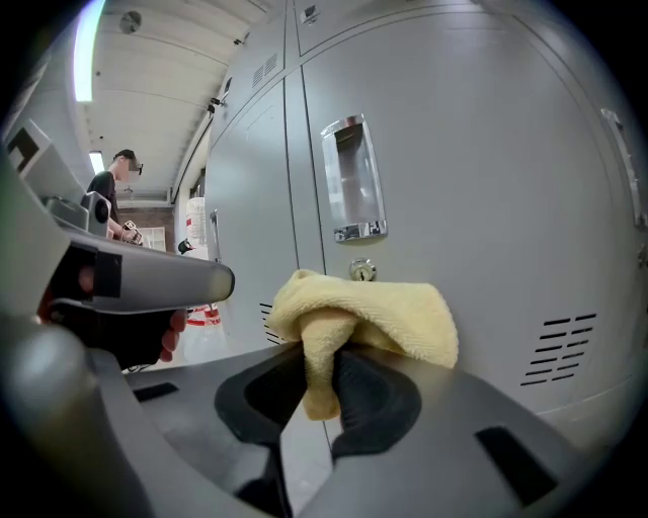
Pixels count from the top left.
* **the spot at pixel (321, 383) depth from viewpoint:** 8.7 centimetres
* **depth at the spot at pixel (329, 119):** 10.6 centimetres
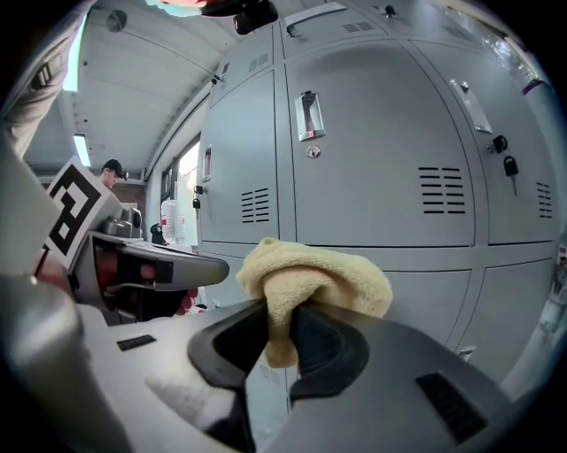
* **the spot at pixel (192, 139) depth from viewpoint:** 167.0 centimetres
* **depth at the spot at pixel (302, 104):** 17.6 centimetres
